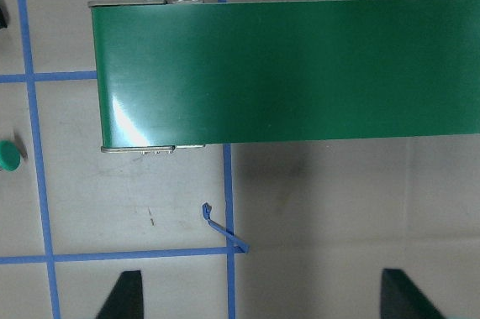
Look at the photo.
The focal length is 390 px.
Prompt: How far to the left or right of where the gripper is pointing is the green-capped button at (6, 153)? Tell me briefly.
Response: 282 mm to the left or so.

Prompt: From the tips of the fingers, how far forward along the approach axis is the green-capped button at (6, 153)? Tell me briefly.
Response: 303 mm ahead.

